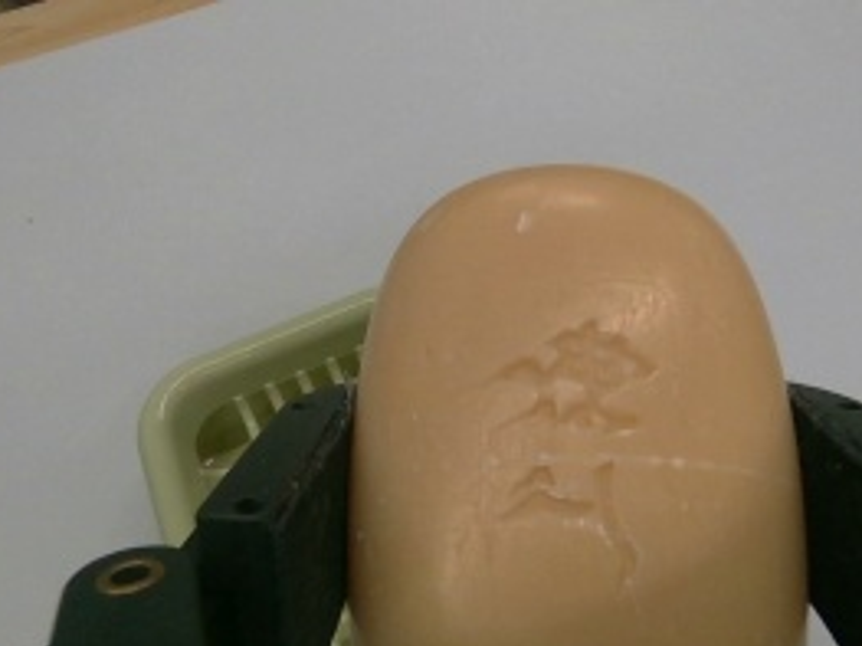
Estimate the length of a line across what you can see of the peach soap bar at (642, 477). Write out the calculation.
Actual size: about 5.2 cm
Opposite edges: (355, 477), (798, 477)
Size in pixels = 798 - 355 = 443 px
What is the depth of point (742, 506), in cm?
7.7
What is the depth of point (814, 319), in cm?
22.4
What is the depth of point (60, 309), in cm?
23.2
